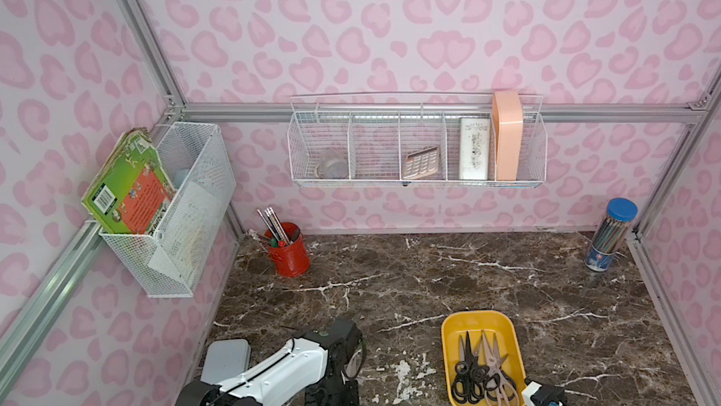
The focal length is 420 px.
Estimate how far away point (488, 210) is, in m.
1.221
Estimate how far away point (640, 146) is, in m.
1.067
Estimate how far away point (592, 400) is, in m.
0.909
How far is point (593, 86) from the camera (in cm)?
95.0
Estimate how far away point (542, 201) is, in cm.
120.0
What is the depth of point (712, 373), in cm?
99.7
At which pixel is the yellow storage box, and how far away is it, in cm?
(484, 366), 93.6 cm
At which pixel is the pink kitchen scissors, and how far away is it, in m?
(499, 384), 0.907 m
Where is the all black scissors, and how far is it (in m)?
(470, 375), 0.916 m
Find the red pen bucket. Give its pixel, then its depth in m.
(292, 260), 1.152 m
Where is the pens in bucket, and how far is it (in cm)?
(279, 237), 110.2 cm
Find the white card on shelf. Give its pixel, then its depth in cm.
(474, 132), 93.2 cm
